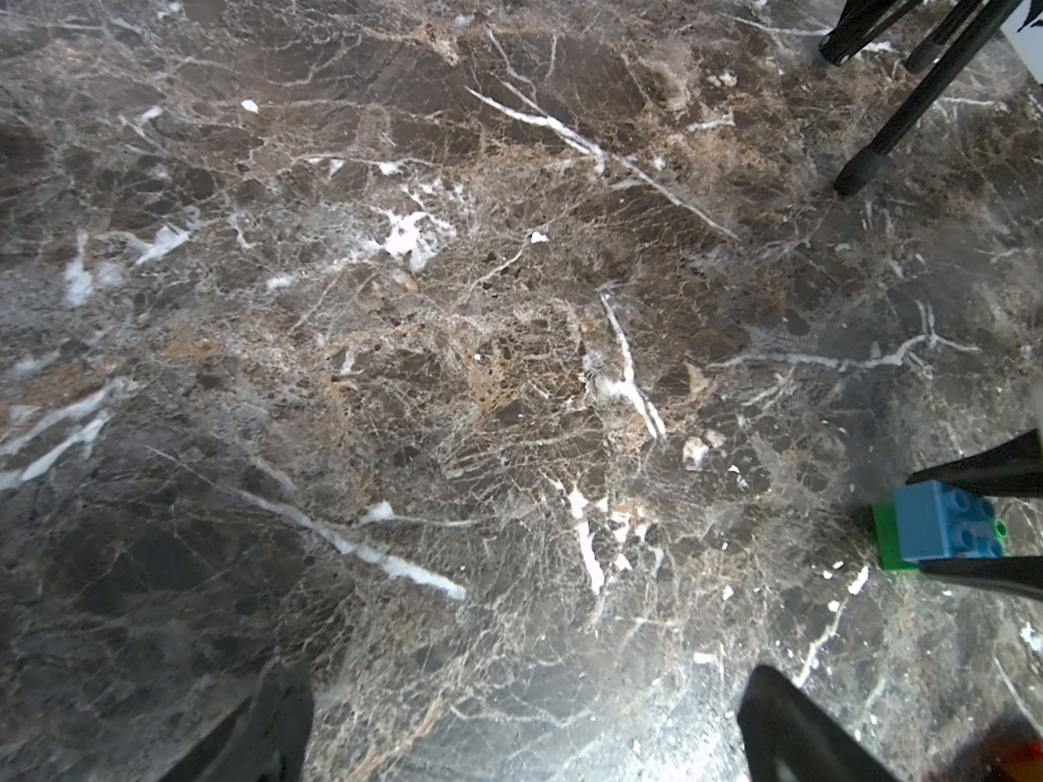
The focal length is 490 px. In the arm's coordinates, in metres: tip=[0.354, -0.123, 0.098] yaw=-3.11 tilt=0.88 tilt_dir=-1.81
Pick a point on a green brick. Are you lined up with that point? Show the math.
Green brick: pixel (886, 527)
Where the gripper would land if it went straight down: (444, 657)
Error right in the picture ≈ 0.218 m
Error up in the picture ≈ 0.050 m
Picture right, in the arm's axes = (cos(yaw), sin(yaw)) = (cos(-3.11), sin(-3.11)) = (-1.000, -0.032)
Picture up, in the arm's axes = (-sin(yaw), cos(yaw)) = (0.032, -1.000)
Move = error right * picture right + error up * picture up = 0.218 * (-1.000, -0.032) + 0.050 * (0.032, -1.000) = (-0.216, -0.057) m
Goal = tip + move = (0.354, -0.123) + (-0.216, -0.057) = (0.138, -0.180) m
Length of the move = sqrt((-0.216)^2 + (-0.057)^2) = 0.223 m
Lined up (within 0.02 m)? 0.223 >= 0.02, so no
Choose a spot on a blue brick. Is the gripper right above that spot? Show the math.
Blue brick: pixel (943, 518)
Where the gripper would land if it went straight down: (444, 657)
Error right in the picture ≈ 0.207 m
Error up in the picture ≈ 0.048 m
Picture right, in the arm's axes = (cos(yaw), sin(yaw)) = (cos(-3.11), sin(-3.11)) = (-1.000, -0.032)
Picture up, in the arm's axes = (-sin(yaw), cos(yaw)) = (0.032, -1.000)
Move = error right * picture right + error up * picture up = 0.207 * (-1.000, -0.032) + 0.048 * (0.032, -1.000) = (-0.205, -0.055) m
Goal = tip + move = (0.354, -0.123) + (-0.205, -0.055) = (0.149, -0.178) m
Length of the move = sqrt((-0.205)^2 + (-0.055)^2) = 0.212 m
Lined up (within 0.02 m)? 0.212 >= 0.02, so no
